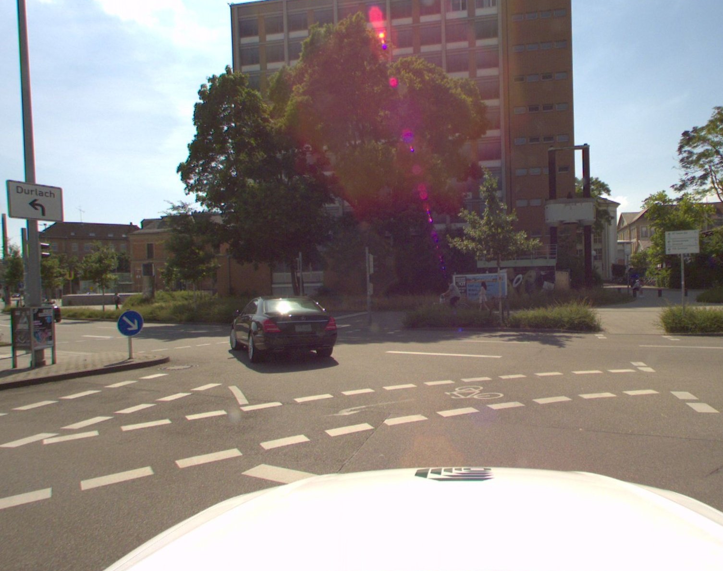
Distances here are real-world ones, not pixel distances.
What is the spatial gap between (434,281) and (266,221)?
13.5 meters

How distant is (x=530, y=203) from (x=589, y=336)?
42043mm

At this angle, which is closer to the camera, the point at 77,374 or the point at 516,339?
the point at 77,374

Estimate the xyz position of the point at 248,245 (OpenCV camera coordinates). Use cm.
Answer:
(-722, -262, 3319)

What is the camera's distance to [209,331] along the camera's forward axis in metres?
22.3

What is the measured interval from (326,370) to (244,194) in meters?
22.9

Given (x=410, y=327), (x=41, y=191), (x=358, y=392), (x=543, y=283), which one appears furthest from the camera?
(x=543, y=283)

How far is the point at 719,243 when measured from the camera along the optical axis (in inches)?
1522

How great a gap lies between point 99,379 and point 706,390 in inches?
414

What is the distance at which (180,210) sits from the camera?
95.0 feet

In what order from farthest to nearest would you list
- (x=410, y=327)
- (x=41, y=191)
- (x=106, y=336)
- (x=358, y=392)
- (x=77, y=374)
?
(x=106, y=336) → (x=410, y=327) → (x=41, y=191) → (x=77, y=374) → (x=358, y=392)

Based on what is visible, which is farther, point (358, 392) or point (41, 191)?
point (41, 191)

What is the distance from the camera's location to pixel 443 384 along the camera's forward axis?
7359 millimetres

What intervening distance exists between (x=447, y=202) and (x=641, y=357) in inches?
1116

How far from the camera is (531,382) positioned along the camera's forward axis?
7.17 meters

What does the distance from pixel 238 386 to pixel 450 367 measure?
3.84 meters

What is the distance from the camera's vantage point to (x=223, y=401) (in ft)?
23.8

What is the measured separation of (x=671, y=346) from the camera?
10681mm

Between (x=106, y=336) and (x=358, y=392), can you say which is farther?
(x=106, y=336)

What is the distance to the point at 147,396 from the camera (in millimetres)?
7911

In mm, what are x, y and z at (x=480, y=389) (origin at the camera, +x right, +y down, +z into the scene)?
(1882, 1605, 7057)

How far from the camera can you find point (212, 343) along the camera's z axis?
1615 centimetres

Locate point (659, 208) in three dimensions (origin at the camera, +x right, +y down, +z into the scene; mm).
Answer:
(32325, -8356, 45684)
